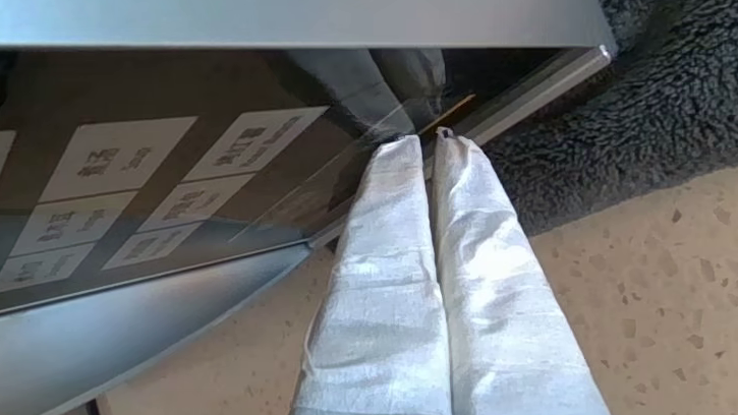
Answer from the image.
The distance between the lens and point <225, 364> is 0.293 m.
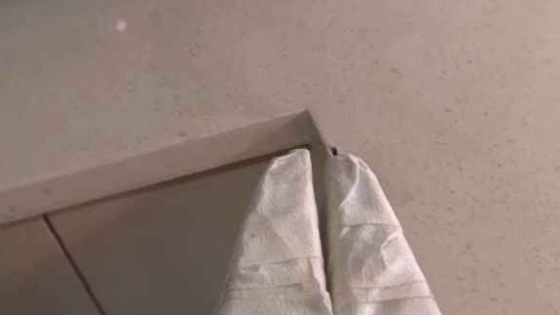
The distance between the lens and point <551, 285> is 0.383 m.
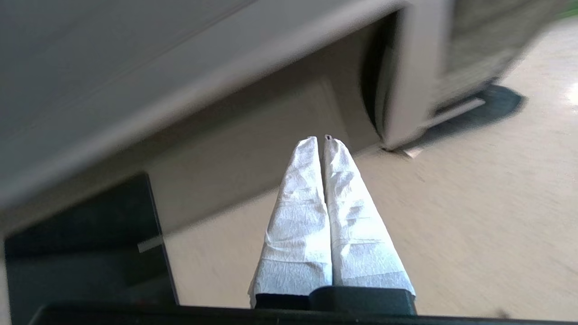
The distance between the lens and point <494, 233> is 0.337 m.
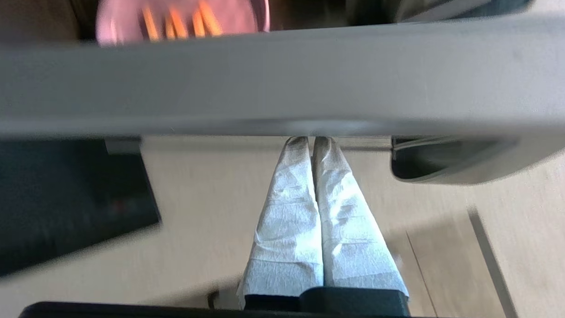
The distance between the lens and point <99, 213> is 0.424 m.
